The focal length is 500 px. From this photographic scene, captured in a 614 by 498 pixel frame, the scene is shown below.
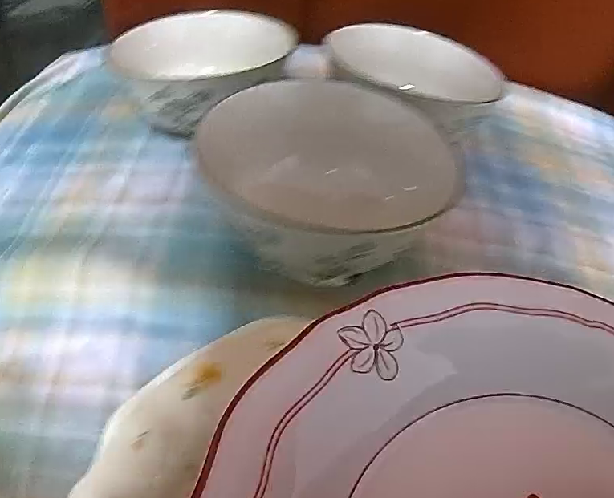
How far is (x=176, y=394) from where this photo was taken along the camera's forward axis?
16.9cm

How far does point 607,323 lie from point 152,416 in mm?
163

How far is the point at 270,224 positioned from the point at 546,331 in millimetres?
108

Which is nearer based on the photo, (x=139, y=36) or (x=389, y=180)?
(x=389, y=180)

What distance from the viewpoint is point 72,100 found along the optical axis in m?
0.38

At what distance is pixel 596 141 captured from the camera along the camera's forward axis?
1.457ft

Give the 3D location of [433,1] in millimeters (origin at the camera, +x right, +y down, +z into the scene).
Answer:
(117, -249, 427)

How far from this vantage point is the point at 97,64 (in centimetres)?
42.3

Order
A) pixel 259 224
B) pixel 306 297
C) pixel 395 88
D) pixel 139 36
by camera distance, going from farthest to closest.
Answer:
pixel 139 36 > pixel 395 88 > pixel 306 297 > pixel 259 224

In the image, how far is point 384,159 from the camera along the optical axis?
264 millimetres

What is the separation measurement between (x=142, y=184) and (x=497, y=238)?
0.749 ft

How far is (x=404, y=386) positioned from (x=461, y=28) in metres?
0.43

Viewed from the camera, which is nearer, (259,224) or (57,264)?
(259,224)

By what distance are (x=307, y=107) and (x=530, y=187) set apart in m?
0.19

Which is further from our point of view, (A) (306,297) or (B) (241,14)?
(B) (241,14)

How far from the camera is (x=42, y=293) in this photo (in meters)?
0.24

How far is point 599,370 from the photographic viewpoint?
0.459 feet

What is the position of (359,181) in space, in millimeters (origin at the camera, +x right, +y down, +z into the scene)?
(28, -37, 266)

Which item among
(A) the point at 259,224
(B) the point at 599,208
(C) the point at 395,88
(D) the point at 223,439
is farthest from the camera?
(B) the point at 599,208

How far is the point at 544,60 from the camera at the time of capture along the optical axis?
1.501 ft

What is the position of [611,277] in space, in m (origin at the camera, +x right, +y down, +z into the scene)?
(0.215, 0.006, 0.306)

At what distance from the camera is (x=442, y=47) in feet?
1.18

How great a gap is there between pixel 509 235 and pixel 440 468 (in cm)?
22.3
